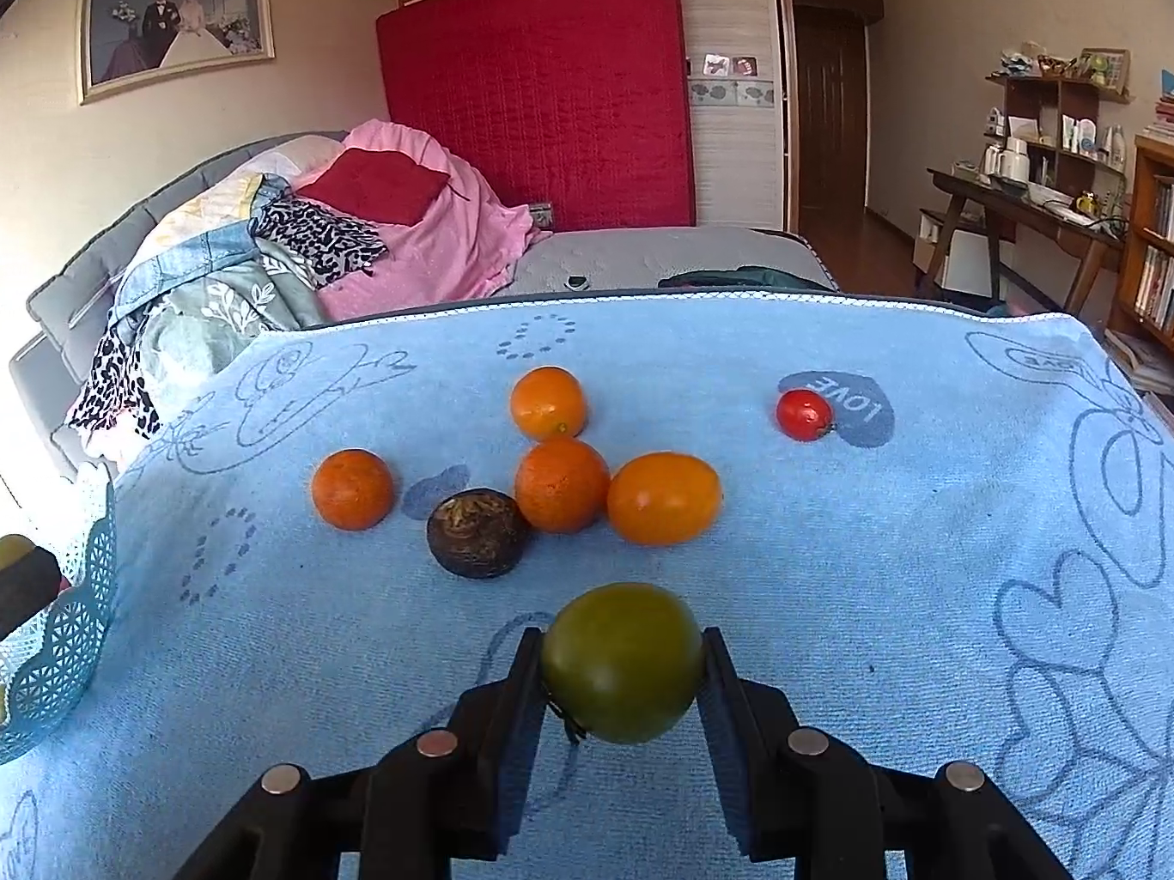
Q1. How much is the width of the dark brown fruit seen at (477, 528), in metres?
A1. 0.038 m

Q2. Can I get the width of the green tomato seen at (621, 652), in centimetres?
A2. 3.3 cm

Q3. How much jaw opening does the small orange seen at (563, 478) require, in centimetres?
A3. 3.6 cm

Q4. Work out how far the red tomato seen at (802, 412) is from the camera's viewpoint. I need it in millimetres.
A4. 233 mm

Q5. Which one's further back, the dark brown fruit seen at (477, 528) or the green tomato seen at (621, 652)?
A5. the dark brown fruit

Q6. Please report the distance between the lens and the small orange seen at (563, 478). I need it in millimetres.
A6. 195 mm

